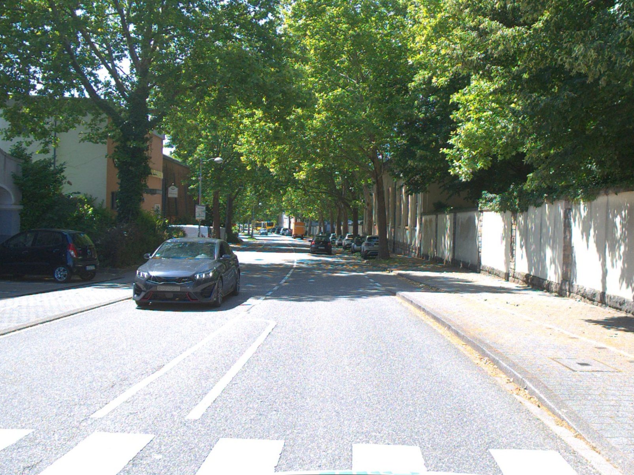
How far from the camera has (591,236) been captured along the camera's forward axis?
14395 millimetres

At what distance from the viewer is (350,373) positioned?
7.33m

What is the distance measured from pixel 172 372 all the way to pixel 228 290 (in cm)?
779

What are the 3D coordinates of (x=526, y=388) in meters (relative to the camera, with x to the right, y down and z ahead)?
(2.13, 1.46, 6.46)

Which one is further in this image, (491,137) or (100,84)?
(100,84)

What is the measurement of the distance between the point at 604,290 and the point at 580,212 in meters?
1.99

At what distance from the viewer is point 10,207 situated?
23024 millimetres

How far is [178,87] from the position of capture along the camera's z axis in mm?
24760

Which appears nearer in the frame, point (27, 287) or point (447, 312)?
point (447, 312)

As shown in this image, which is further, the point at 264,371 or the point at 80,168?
the point at 80,168

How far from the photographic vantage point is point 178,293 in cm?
1355

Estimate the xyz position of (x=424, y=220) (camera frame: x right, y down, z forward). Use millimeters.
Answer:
(7104, -1075, 42074)

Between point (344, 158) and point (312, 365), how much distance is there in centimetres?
2962

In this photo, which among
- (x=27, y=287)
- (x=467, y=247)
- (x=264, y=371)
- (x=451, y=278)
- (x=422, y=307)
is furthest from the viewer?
(x=467, y=247)

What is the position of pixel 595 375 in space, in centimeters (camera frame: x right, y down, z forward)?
(295, 139, 671)

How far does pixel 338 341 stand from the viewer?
952 centimetres

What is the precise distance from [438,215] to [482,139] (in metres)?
18.3

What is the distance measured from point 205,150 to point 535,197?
1612 inches

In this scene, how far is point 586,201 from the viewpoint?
581 inches

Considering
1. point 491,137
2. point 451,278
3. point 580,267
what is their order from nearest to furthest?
1. point 580,267
2. point 491,137
3. point 451,278

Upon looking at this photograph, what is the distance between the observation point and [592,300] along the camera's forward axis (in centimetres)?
1420

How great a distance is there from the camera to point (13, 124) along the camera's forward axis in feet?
85.5

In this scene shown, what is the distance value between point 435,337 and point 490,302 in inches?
203
